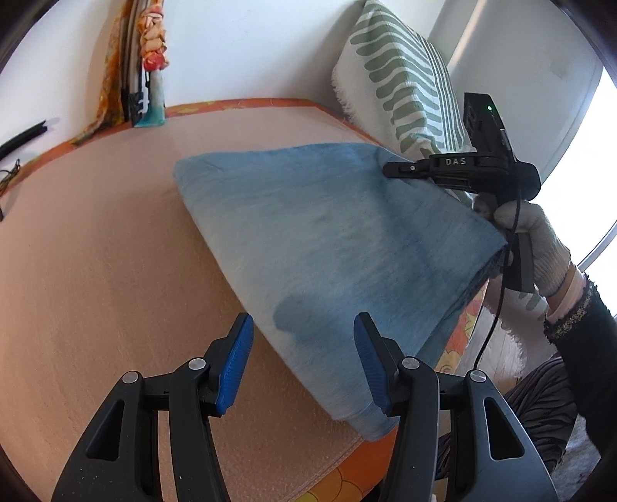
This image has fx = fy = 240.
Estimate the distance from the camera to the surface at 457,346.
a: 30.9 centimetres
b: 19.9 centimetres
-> b
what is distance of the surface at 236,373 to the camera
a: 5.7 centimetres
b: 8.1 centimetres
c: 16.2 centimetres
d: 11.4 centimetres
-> b
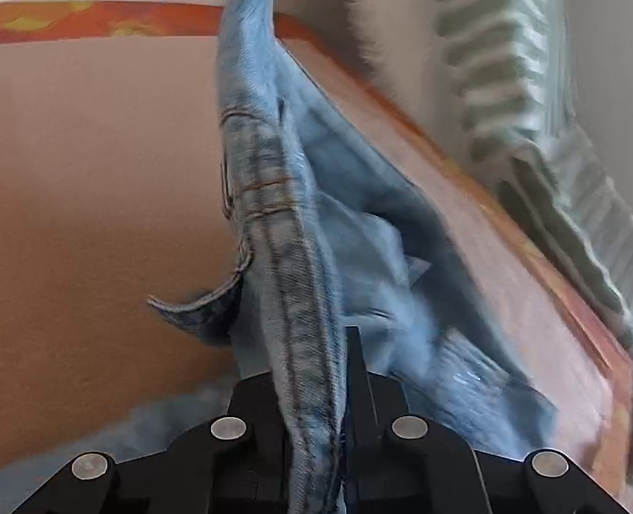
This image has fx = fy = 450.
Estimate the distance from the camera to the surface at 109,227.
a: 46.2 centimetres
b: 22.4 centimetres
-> b
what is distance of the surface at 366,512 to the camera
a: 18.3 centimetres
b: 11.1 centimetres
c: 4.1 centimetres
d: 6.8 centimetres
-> d
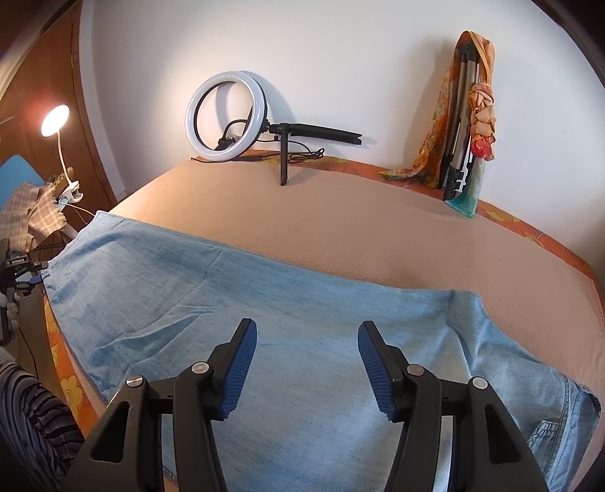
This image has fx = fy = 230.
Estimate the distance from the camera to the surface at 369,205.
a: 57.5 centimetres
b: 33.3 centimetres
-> b
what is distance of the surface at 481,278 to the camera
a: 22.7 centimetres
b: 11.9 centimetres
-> a
